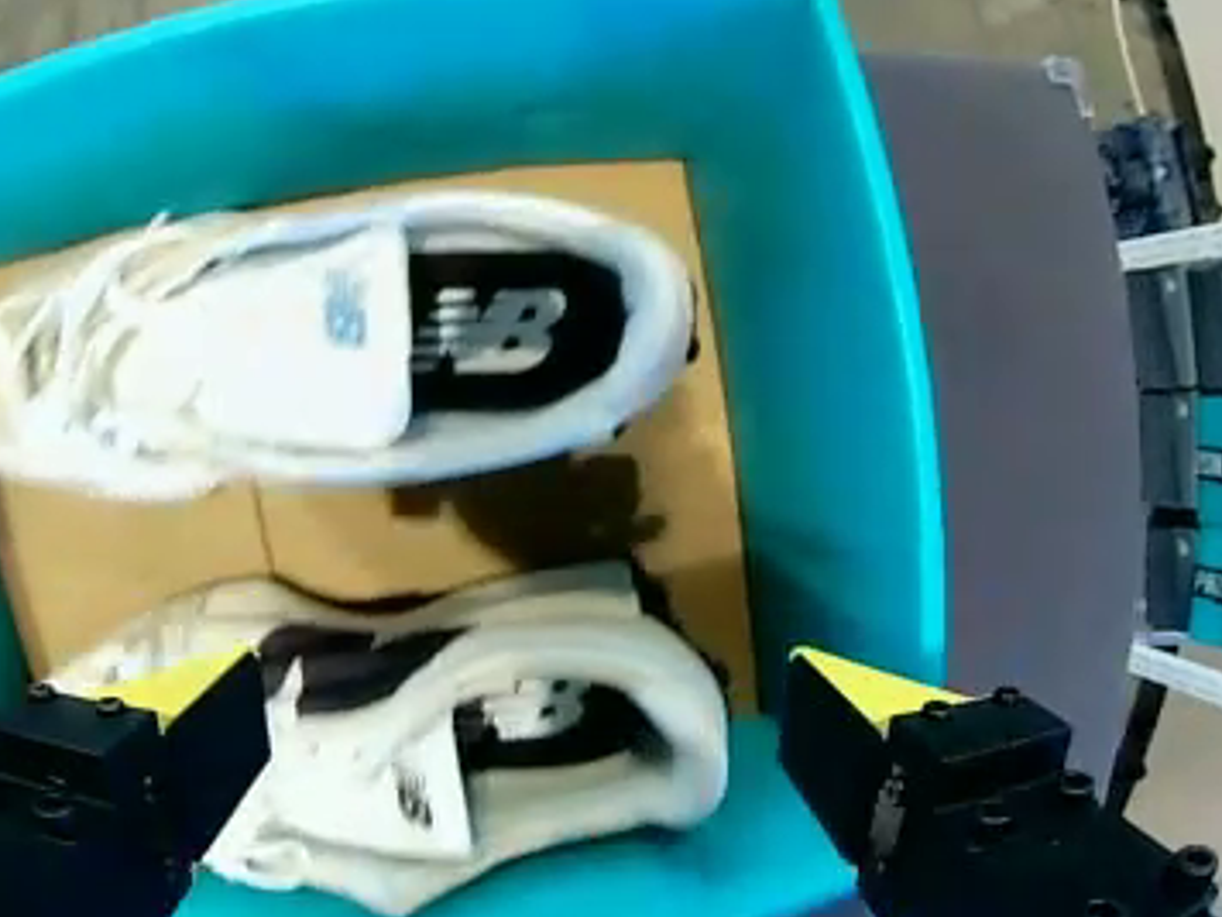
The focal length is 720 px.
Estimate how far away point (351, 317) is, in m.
0.186
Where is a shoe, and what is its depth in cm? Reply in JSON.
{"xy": [447, 334], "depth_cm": 24.2}
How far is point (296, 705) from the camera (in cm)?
21.6
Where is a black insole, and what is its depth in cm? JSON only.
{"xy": [516, 327], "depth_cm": 24.2}
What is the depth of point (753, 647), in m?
0.322
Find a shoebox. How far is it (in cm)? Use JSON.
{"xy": [712, 70], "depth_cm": 22.7}
